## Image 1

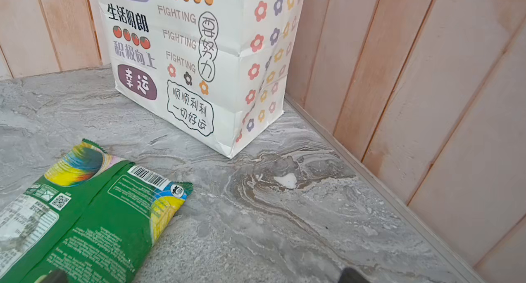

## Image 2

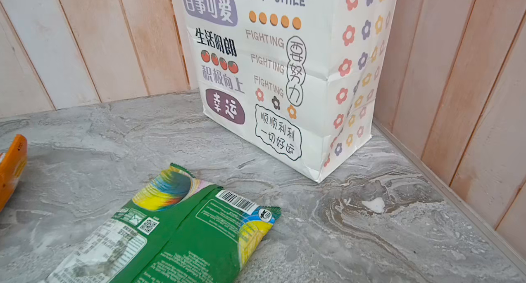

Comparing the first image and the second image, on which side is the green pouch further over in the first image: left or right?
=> left
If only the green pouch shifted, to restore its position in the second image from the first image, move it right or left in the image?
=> right
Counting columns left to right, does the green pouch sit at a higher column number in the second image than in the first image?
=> yes
